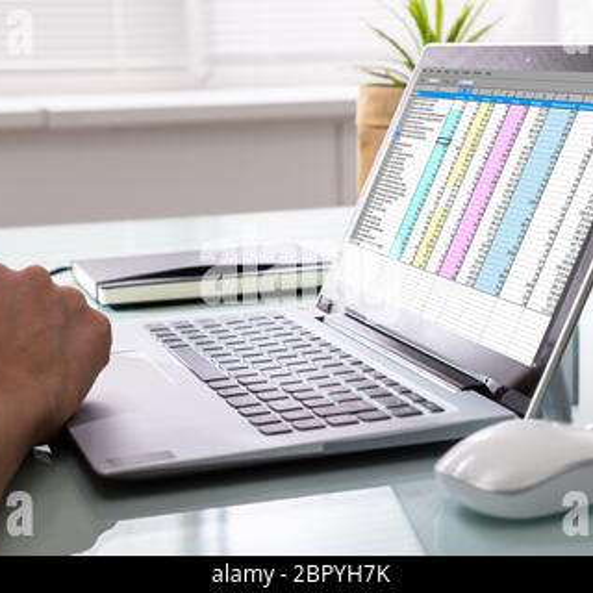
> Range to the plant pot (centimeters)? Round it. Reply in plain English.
It's about 156 centimeters away.
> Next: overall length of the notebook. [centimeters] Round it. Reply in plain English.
I'd guess 19 centimeters.
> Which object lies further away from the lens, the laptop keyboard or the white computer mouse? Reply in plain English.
Looks like the laptop keyboard.
